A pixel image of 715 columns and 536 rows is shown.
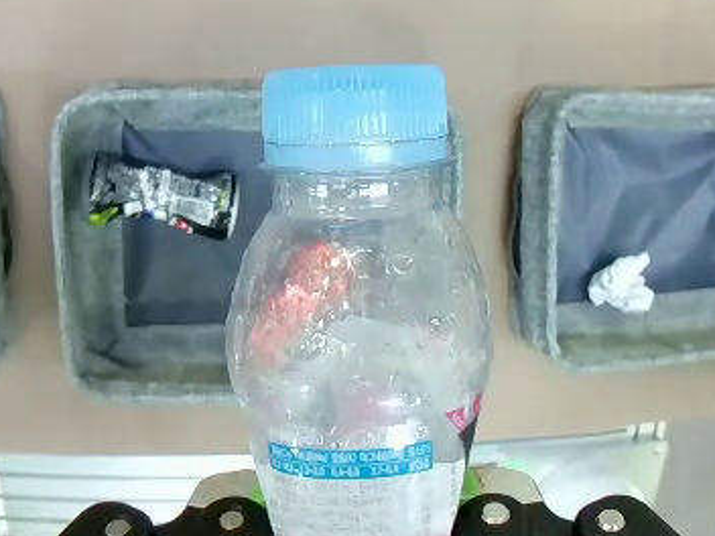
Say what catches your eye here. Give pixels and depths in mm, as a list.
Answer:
- bottle (358, 354): 99 mm

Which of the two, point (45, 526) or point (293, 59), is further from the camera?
point (45, 526)

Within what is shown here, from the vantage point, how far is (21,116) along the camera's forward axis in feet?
1.701

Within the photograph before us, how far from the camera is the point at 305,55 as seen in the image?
551 millimetres

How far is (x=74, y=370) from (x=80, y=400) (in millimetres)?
100

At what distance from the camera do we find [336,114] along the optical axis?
0.101 metres

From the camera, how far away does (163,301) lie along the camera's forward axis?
57.3cm

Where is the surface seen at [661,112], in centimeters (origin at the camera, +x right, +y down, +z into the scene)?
(25.9, -13.0, 58.2)

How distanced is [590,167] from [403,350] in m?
0.558

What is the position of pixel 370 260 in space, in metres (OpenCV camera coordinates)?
(0.002, -0.001, 0.103)

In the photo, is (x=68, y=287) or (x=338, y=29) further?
(x=338, y=29)

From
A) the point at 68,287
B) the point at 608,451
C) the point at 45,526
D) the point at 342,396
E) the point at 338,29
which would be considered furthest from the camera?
the point at 608,451

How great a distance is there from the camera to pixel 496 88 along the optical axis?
0.588 metres

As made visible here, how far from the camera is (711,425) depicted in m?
1.875

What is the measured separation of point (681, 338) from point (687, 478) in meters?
1.509

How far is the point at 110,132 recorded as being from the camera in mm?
523

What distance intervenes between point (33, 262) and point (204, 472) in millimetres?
339

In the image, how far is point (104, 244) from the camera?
21.58 inches
